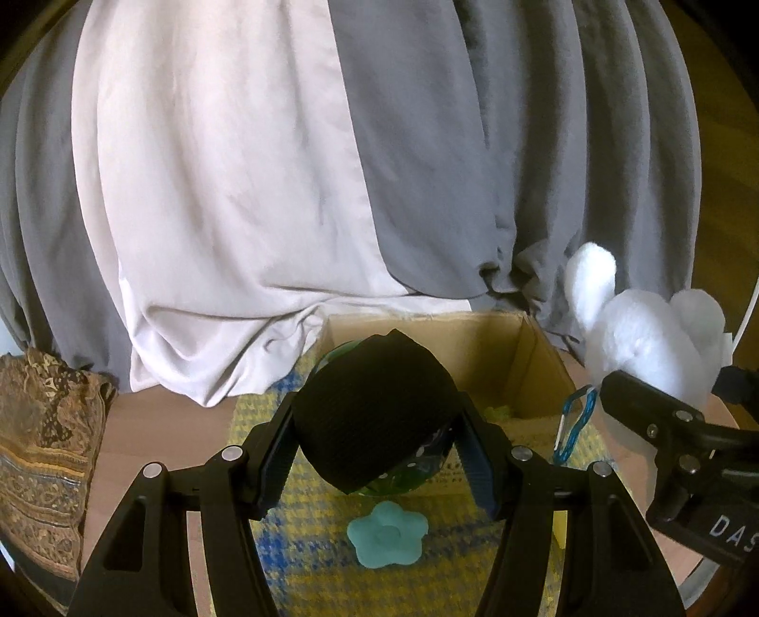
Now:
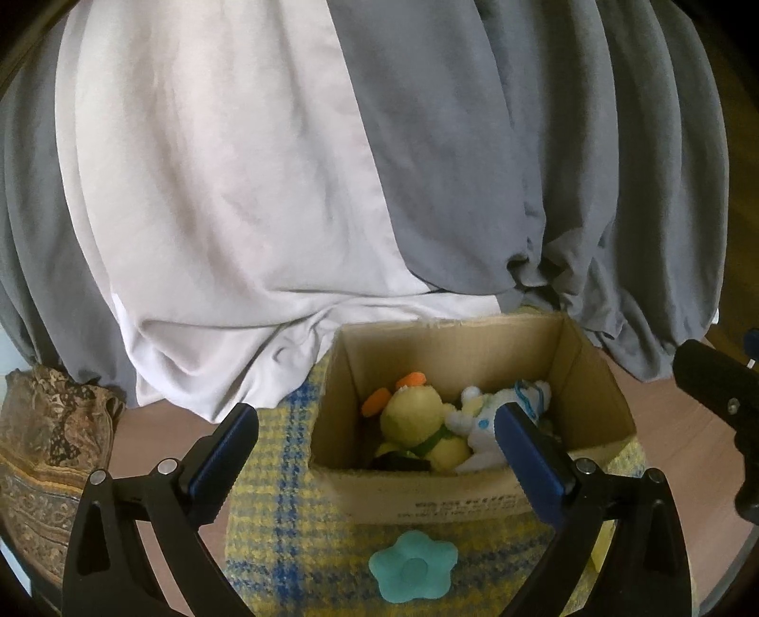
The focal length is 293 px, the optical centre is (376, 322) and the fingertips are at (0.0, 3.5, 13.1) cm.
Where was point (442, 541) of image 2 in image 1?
[414, 512]
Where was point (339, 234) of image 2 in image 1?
[329, 237]
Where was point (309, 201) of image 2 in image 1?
[304, 207]
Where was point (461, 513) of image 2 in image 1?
[431, 487]
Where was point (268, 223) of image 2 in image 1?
[267, 224]
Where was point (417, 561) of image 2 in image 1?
[391, 529]
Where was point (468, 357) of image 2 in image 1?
[438, 349]
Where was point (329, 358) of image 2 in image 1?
[314, 350]
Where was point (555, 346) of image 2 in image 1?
[515, 342]
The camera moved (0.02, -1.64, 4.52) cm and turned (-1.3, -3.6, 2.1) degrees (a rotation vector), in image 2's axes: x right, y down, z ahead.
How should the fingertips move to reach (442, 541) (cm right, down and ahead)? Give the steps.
Match in image 1: (414, 512)
Lens distortion: too large to triangulate
Estimated depth ≈ 21.1 cm
Right of the camera ≈ 6.2 cm
Down from the camera ≈ 20.5 cm
From the fingertips = (right, down, depth) − fingertips = (6.2, 20.5, 21.1) − (0.0, 3.5, 13.1) = (6.2, 17.0, 8.0) cm
Between the fingers? no
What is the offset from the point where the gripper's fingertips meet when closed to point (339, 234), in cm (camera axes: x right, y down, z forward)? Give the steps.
Match in image 1: (329, 237)
Lens distortion: small
With the camera's turn undone = (329, 237) rotated by (1.3, 3.6, -2.1) degrees = (344, 232)
Disparity in x = 344 − 339 = 5 px, too small to triangulate
Estimated depth ≈ 34.6 cm
Right of the camera ≈ -4.5 cm
Down from the camera ≈ -10.8 cm
From the fingertips = (right, down, depth) − fingertips = (-4.5, -10.8, 34.6) − (0.0, 3.5, 13.1) = (-4.5, -14.3, 21.5) cm
Between the fingers? no
